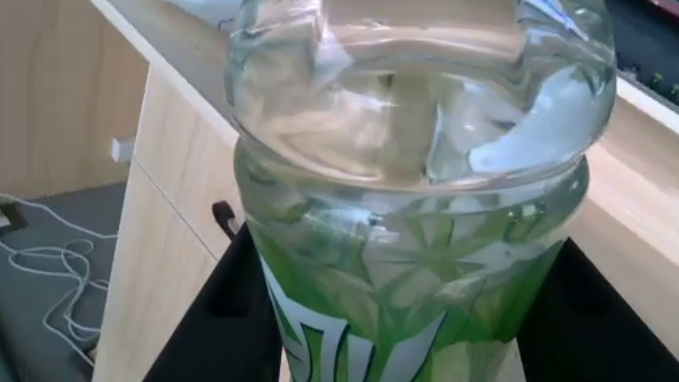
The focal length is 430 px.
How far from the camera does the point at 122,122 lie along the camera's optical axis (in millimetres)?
1401

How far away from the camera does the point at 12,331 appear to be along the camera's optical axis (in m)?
1.114

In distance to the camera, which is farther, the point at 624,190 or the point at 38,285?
the point at 38,285

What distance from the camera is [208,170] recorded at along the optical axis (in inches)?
16.54

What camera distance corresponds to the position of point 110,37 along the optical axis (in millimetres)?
1206

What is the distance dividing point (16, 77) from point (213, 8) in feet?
3.030

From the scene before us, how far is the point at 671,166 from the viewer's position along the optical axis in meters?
0.559

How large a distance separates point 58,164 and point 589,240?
144.2 cm

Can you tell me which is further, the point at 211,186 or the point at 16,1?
the point at 16,1

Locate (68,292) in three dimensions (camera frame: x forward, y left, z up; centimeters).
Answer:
(123.0, 76.1, -28.7)

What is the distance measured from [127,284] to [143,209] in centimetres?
14.3

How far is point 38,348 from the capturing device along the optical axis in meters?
1.101

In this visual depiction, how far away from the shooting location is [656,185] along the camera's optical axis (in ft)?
1.912

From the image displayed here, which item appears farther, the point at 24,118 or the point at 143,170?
the point at 24,118

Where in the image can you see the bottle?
(411, 217)

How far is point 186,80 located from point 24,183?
1.204m

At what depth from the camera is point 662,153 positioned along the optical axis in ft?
1.838

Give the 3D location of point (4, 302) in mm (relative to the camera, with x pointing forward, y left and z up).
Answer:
(1163, 884, -297)
